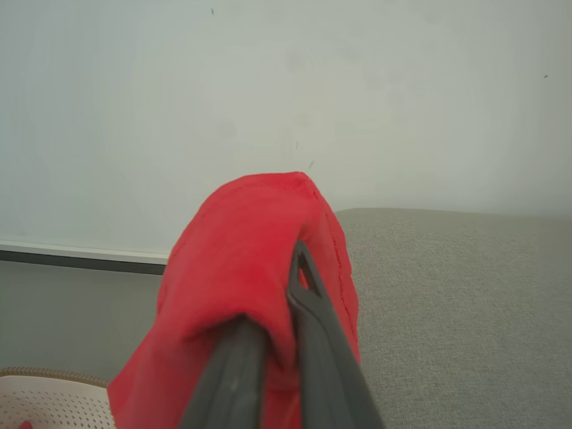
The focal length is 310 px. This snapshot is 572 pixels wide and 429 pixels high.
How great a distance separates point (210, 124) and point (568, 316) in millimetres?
598

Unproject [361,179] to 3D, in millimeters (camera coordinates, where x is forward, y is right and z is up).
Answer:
(625, 153, 70)

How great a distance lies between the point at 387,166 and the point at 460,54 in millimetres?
211

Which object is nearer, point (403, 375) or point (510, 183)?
point (403, 375)

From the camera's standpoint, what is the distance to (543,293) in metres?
0.32

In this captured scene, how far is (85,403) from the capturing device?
0.47 m

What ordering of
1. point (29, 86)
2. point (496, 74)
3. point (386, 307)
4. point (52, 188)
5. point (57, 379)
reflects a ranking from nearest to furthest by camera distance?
point (386, 307) < point (57, 379) < point (496, 74) < point (29, 86) < point (52, 188)

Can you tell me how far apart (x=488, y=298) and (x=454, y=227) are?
0.465 feet

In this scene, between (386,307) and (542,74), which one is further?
(542,74)

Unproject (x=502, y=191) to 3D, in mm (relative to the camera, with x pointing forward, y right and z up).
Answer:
(607, 439, 47)

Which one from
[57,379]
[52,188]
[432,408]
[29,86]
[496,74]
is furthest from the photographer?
[52,188]

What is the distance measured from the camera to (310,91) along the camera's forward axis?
1.811 feet

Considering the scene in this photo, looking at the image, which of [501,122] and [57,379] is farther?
[501,122]

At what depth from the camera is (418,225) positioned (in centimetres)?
44.4

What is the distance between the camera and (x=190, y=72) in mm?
554

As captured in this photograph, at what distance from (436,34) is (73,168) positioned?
0.73 m

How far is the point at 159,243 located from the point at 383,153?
21.72 inches

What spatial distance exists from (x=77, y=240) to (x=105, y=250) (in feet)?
0.23

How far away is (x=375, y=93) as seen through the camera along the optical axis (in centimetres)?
54.2

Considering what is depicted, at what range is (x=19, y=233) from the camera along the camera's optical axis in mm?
772

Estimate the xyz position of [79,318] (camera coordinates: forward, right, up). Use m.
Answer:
(0.694, -0.480, -0.241)

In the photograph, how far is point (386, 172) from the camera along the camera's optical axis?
0.61m

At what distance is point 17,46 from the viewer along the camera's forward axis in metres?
0.55
